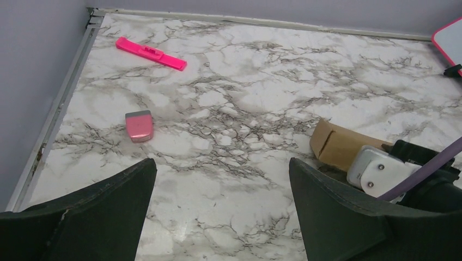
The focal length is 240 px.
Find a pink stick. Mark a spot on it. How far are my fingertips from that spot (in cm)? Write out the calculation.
Where the fingertips would meet: pixel (221, 163), depth ≈ 14.9 cm
Pink stick: pixel (151, 52), depth ≈ 50.7 cm
Ahead = object depth - fingertip depth = 50.7 - 14.9 = 35.8 cm
Right of the fingertips ≈ -17.0 cm
Down from the fingertips ≈ -19.3 cm
Total distance = √(ahead² + right² + down²) = √(35.8² + (-17.0)² + (-19.3)²) = 44.1 cm
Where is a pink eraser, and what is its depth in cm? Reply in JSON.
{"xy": [139, 125], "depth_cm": 40.5}
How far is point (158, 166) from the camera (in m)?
0.39
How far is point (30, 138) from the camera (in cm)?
41.2
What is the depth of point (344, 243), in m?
0.08
